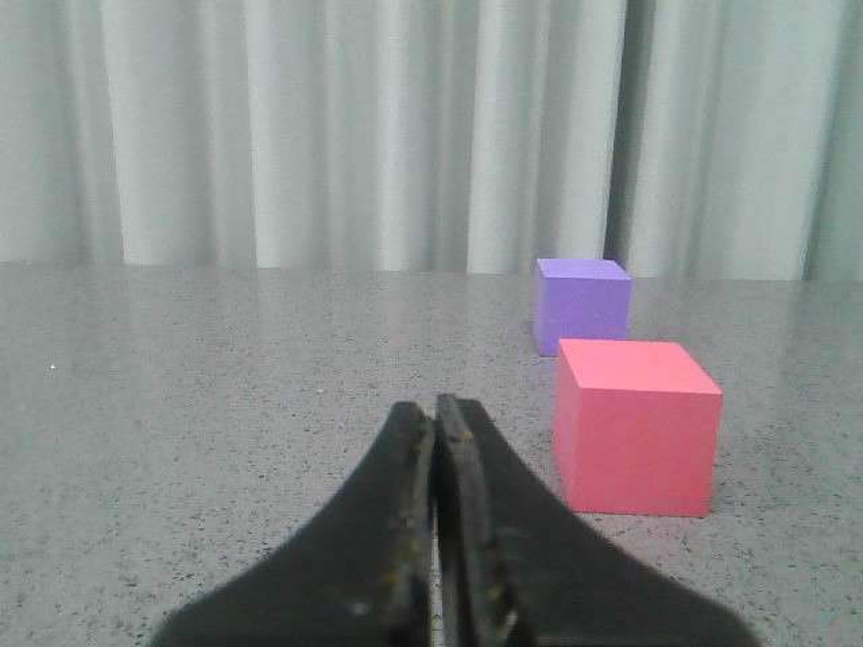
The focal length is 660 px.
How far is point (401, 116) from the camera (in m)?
0.680
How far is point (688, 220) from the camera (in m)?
0.728
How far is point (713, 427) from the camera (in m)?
0.282
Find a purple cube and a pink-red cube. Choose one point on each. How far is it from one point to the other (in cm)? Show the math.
Purple cube: pixel (583, 293), depth ≈ 46.8 cm
Pink-red cube: pixel (637, 403), depth ≈ 28.0 cm
Offset across the image ≈ 5.1 cm
Depth offset = 46.8 − 28.0 = 18.8 cm
Straight-line distance = √(offset across the image² + depth offset²) = √(5.1² + 18.8²) = 19.5 cm
